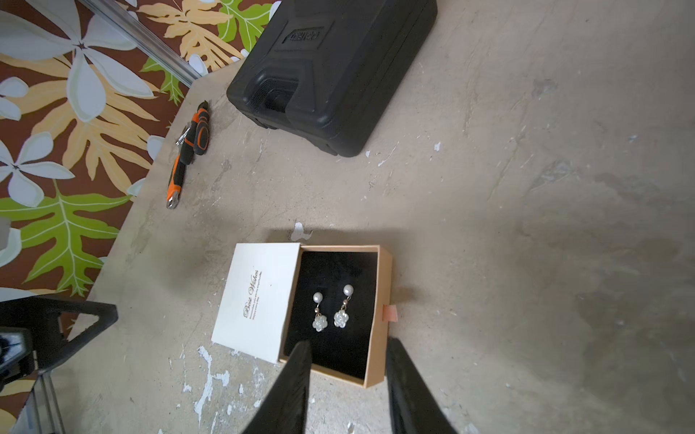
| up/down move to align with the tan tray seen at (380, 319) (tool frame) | 2 inches down |
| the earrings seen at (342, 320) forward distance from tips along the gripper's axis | 3 inches |
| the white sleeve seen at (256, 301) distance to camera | 9 inches |
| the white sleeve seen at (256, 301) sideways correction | 3 inches to the left |
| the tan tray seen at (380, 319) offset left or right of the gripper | 1 inch to the right |
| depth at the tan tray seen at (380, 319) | 7 inches |
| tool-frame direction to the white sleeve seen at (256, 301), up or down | down |
